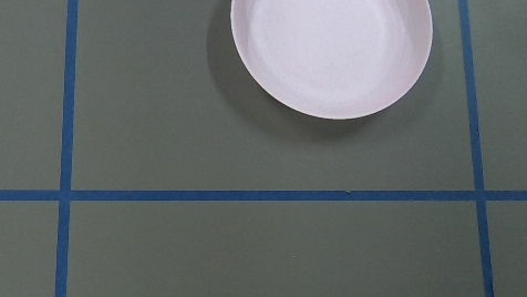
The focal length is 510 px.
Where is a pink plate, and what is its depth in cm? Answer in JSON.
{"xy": [331, 14], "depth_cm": 52.1}
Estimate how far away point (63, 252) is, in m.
0.468
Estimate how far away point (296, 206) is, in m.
0.491
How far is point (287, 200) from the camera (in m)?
0.492
